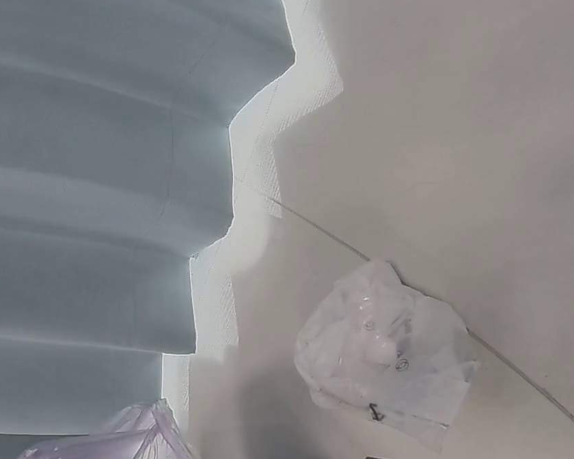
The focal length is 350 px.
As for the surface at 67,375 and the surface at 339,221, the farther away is the surface at 67,375.
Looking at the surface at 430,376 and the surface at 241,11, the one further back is the surface at 241,11.
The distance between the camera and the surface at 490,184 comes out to 22 cm.
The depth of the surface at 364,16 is 34 cm.
